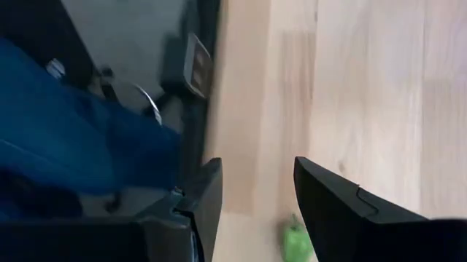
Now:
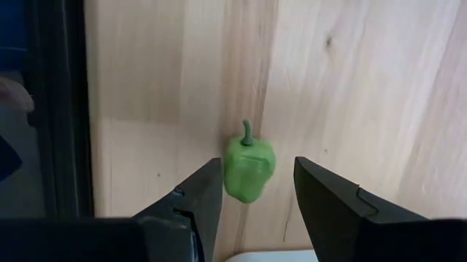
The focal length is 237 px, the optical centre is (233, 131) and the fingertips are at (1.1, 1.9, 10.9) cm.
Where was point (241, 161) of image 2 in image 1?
[292, 238]
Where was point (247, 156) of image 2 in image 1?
[296, 235]
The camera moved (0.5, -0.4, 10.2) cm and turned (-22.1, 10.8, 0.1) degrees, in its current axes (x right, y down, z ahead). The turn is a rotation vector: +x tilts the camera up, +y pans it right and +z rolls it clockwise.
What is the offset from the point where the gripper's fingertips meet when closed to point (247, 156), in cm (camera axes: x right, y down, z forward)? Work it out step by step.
Match in image 1: (296, 235)
Lens distortion: small, but the parallax is too slight for a reliable depth
Estimated depth ≈ 11.6 cm
Right of the camera = (x − centre x) × depth / focal length = (247 − 233) × 11.6 / 237 = 0.7 cm
Down from the camera = (y − centre y) × depth / focal length = (156 − 131) × 11.6 / 237 = 1.2 cm
From the fingertips = (right, down, depth) − fingertips = (0.7, 1.2, 11.6) − (1.1, 1.9, 10.9) = (-0.4, -0.7, 0.7) cm
Between the fingers? maybe
